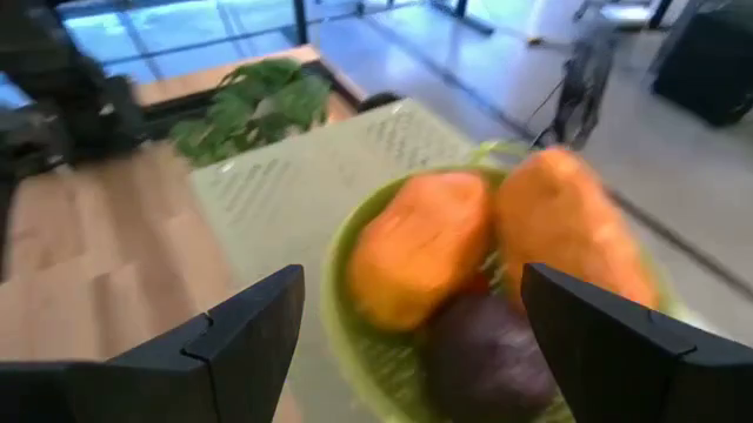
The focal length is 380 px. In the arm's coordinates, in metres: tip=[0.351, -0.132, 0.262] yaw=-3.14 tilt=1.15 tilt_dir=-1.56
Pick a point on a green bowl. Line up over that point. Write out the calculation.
Green bowl: at (374, 354)
Going straight down, the gripper lands at: (410, 385)
Gap right in the picture ≈ -0.016 m
Gap up in the picture ≈ 0.011 m
Picture right, in the arm's axes = (cos(yaw), sin(yaw)) = (cos(-3.14), sin(-3.14)) = (-1.000, -0.002)
Picture up, in the arm's axes = (-sin(yaw), cos(yaw)) = (0.002, -1.000)
Move = gap right * picture right + gap up * picture up = -0.016 * (-1.000, -0.002) + 0.011 * (0.002, -1.000) = (0.016, -0.011) m
New position = tip + move = (0.351, -0.132) + (0.016, -0.011) = (0.367, -0.143) m
Distance to move = sqrt(0.016^2 + (-0.011)^2) = 0.019 m
Lined up before moving (within 0.02 m)? 0.019 < 0.02, so yes
